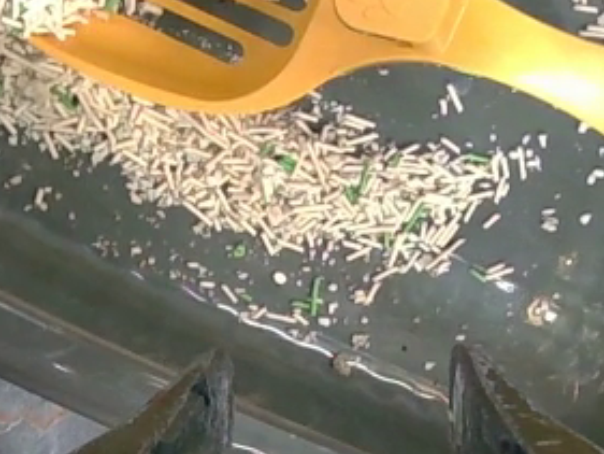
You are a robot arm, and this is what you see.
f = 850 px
### the depth at the spot at pixel (x=521, y=162)? Give it in cm.
29.5

### Estimate the true distance between the spot at pixel (x=216, y=448) and the spot at pixel (x=501, y=52). Give it in cm.
14.3

### Would the spot at pixel (x=216, y=448) be more than 6 cm from the camera in this shot?
yes

### Camera distance of the spot at pixel (x=216, y=125)? Give it in cm.
26.9

### does the spot at pixel (x=592, y=285) sit further than 70 cm away from the lens
no

